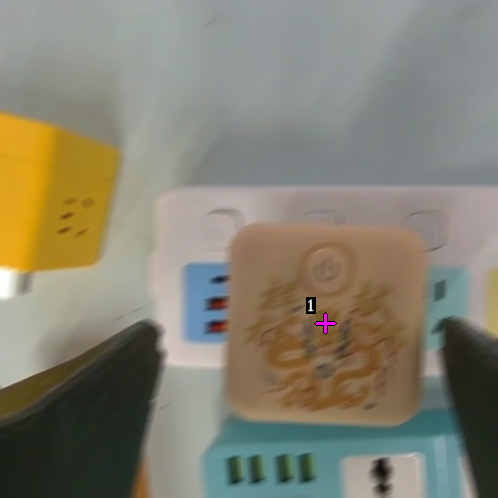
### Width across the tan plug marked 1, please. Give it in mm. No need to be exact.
Around 56 mm across.

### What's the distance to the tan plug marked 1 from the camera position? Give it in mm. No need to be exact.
141 mm, roughly.

